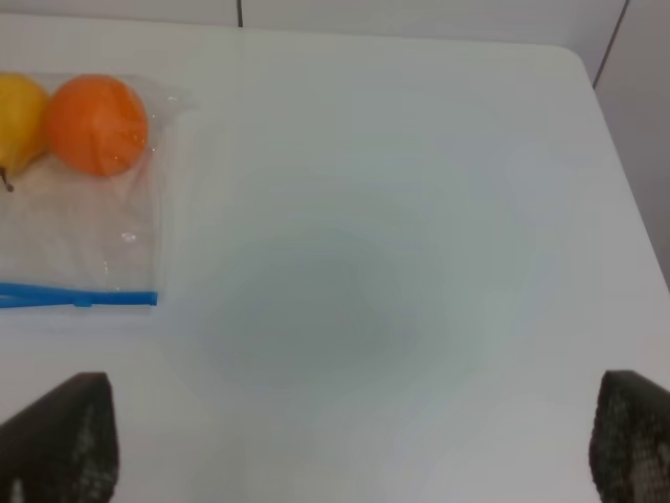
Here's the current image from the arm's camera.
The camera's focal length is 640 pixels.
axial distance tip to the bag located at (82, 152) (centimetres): 37.3
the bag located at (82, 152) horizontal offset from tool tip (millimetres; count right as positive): -180
